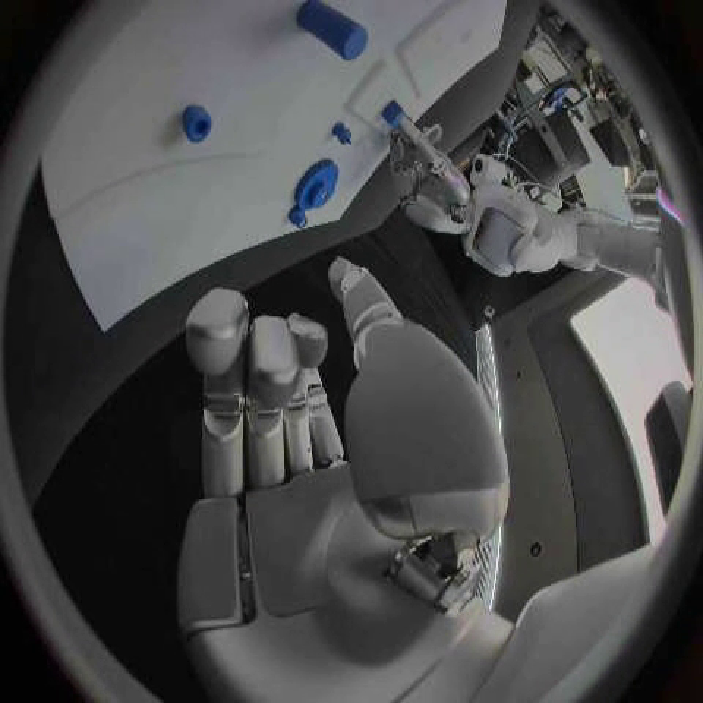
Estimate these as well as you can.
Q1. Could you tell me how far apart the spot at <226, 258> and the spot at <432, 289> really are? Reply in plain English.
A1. The distance is about 198.4 cm.

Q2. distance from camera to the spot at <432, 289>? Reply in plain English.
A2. Looks like 185.3 cm.

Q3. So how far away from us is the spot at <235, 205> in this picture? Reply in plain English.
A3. Estimated at 14.2 cm.

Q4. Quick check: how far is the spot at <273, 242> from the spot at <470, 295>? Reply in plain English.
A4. Looks like 268.0 cm.

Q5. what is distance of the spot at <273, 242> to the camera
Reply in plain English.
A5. It's about 27.4 cm away.

